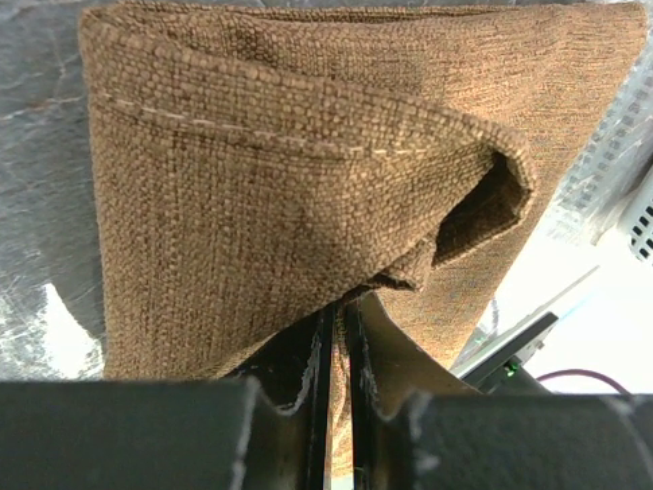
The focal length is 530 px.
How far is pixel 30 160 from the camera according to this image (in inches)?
3.17

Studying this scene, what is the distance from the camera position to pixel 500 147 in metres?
0.100

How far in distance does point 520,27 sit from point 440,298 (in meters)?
0.113

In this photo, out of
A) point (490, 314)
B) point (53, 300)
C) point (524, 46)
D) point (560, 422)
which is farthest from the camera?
point (490, 314)

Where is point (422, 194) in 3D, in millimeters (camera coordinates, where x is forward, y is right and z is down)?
(101, 18, -10)

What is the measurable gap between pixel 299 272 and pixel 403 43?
4.8 cm

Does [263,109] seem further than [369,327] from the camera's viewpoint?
No

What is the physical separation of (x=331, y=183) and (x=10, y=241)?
0.175ft

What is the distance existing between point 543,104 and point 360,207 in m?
0.083

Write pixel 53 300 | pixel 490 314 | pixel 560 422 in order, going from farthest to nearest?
pixel 490 314 → pixel 53 300 → pixel 560 422

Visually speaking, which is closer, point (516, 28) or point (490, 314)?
point (516, 28)

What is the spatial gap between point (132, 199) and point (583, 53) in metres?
0.128

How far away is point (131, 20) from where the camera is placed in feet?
0.244

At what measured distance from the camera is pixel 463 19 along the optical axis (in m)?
0.111

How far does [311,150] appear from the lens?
85 mm

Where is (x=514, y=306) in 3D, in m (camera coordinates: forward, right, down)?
(0.374, 0.135, 0.044)

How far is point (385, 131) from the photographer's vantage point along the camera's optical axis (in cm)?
8.7

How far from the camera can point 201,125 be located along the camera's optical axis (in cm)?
8.1

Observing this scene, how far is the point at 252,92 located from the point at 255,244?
0.092 feet

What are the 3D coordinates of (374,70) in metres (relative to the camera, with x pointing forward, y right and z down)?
(0.098, 0.009, -0.033)

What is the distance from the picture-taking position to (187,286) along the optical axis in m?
0.100

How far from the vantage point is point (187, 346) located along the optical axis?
110 mm

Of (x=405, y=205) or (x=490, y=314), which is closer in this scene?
(x=405, y=205)
